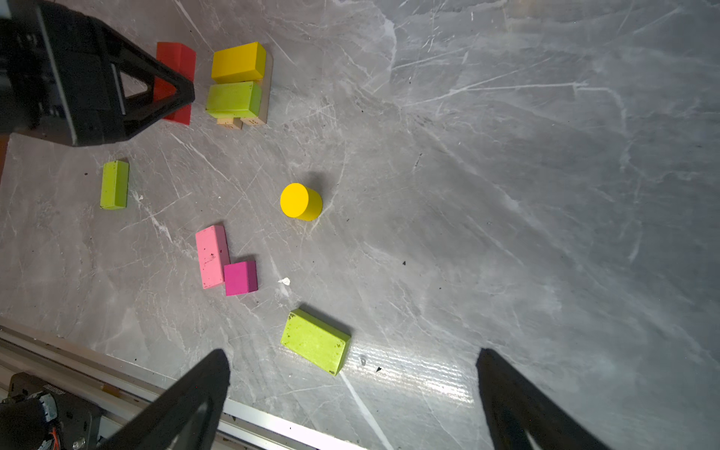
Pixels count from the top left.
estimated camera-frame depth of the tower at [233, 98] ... 26.9 cm
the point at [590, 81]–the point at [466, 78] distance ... 8.9 cm
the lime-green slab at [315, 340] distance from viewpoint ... 22.6 cm
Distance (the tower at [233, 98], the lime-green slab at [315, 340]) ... 24.4 cm
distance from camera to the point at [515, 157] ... 20.5 cm
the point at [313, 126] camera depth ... 26.9 cm
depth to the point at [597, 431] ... 17.1 cm
